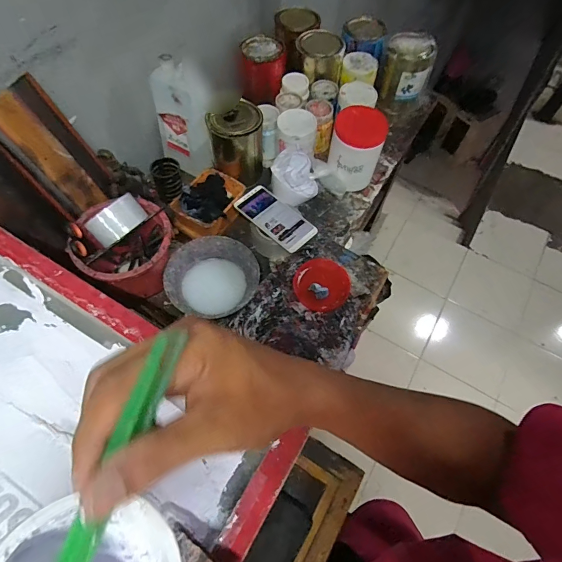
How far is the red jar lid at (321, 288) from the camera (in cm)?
69.8
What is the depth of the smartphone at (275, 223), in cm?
71.6
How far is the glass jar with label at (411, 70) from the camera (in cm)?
91.0
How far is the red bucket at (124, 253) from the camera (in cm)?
64.0
